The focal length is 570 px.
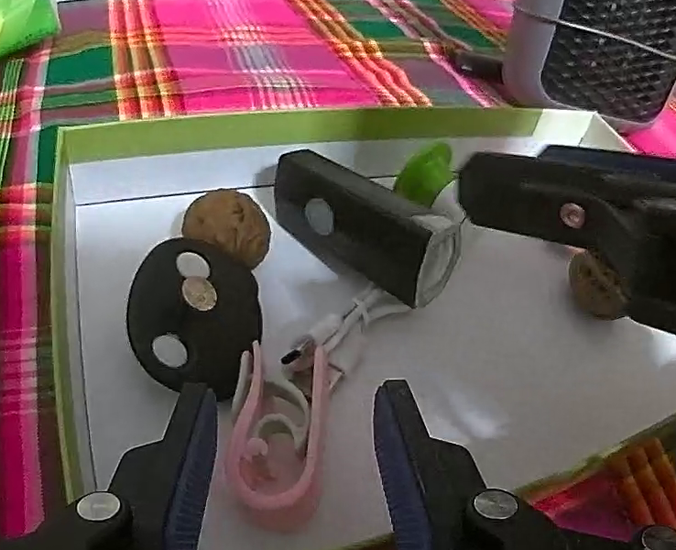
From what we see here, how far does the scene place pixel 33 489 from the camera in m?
0.123

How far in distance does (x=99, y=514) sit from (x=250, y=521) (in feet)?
0.219

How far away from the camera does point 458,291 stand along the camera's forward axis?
0.200 meters

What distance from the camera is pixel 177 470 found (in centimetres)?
8.7

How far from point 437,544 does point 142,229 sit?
0.151 meters

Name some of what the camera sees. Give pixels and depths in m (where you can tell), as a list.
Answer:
- white tray [515,365]: 0.183 m
- pink clip [274,449]: 0.130 m
- white cable [341,324]

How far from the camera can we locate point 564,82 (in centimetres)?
28.2

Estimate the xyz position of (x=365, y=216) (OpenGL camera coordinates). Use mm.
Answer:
(8, 17, -168)

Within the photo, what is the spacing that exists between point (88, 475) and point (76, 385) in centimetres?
2.3

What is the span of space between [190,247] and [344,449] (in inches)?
2.82

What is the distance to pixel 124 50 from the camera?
0.267 m

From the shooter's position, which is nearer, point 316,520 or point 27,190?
point 316,520

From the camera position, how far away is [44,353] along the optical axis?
0.150m

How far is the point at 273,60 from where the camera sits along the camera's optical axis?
0.953 ft

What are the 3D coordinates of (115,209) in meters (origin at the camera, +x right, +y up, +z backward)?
(-0.080, 0.023, -0.192)

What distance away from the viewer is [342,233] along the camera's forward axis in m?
0.176

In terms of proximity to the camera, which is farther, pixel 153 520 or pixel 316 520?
pixel 316 520
